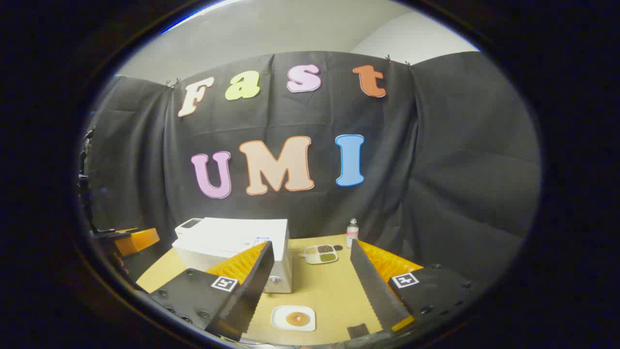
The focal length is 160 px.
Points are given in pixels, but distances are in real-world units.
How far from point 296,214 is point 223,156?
534 millimetres

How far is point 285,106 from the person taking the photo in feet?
2.35

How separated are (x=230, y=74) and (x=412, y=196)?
1.39 m

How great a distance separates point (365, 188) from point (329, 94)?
0.62m

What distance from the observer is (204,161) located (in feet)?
2.32

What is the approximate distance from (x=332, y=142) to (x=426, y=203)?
25.24 inches

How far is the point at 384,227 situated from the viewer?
0.88 metres

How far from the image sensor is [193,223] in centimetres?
64.5

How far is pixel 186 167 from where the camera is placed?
68.6 centimetres

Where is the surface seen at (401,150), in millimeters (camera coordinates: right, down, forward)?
(530, -183, 774)

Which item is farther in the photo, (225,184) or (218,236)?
(225,184)

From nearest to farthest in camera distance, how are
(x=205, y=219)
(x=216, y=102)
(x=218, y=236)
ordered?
(x=218, y=236)
(x=205, y=219)
(x=216, y=102)

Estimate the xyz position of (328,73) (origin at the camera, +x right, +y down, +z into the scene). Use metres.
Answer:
(0.104, -0.693, 0.697)

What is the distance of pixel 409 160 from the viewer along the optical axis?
0.77 m

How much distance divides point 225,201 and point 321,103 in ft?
2.63

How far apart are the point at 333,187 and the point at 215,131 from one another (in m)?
0.73

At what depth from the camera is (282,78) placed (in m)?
0.69

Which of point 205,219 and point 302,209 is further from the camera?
point 302,209

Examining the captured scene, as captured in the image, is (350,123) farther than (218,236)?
Yes

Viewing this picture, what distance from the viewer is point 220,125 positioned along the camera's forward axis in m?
0.70

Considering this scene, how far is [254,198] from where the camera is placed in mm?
774

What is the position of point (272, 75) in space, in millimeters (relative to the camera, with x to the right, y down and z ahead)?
(-213, -668, 681)

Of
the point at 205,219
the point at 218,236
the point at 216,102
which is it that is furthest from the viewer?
the point at 216,102
